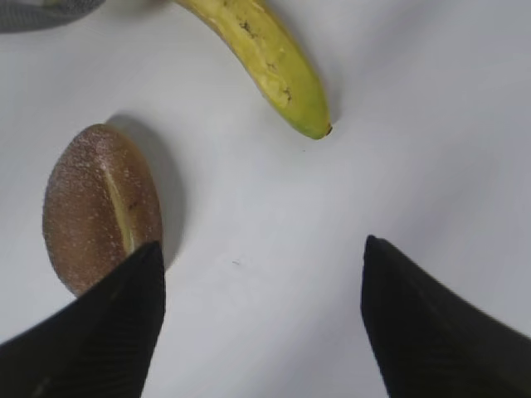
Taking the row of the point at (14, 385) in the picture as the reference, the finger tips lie above it.
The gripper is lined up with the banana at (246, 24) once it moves 1 centimetre left and 6 centimetres up.
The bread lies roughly 15 centimetres from the fingertips.
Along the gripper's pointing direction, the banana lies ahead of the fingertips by 17 centimetres.
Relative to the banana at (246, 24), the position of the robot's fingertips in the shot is lower.
